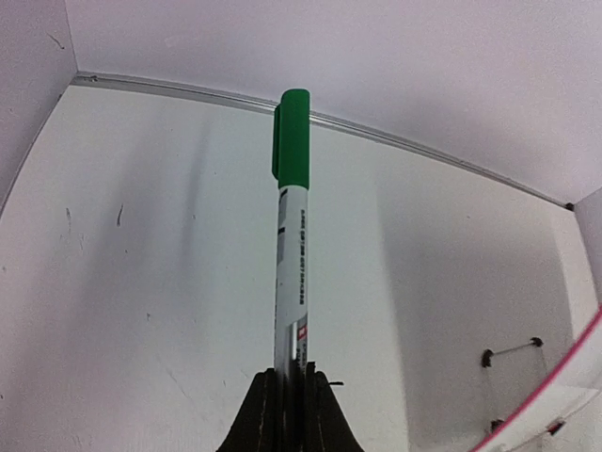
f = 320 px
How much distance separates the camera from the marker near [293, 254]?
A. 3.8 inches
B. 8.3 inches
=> A
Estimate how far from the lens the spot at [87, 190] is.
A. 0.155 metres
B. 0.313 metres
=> B
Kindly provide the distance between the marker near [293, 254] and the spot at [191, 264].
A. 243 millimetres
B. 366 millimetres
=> A
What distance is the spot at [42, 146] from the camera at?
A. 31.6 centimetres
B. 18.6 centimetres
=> A
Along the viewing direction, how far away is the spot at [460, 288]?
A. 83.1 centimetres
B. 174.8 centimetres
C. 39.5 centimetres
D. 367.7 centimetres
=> C
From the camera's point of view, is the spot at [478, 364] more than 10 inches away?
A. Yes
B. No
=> A
